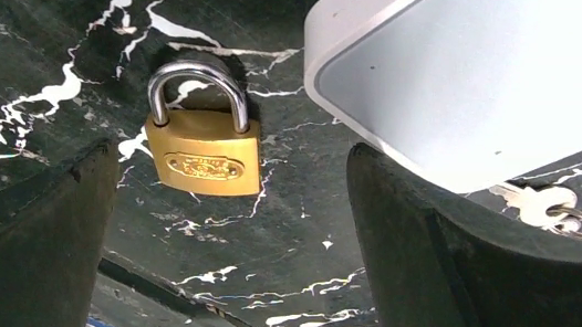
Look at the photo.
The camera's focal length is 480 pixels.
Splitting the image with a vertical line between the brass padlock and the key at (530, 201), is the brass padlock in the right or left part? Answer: left
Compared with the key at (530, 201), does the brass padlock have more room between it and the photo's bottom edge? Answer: yes
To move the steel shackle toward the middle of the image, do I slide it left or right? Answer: right
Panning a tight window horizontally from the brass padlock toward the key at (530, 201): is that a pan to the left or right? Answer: right
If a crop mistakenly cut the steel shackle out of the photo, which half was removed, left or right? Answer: left
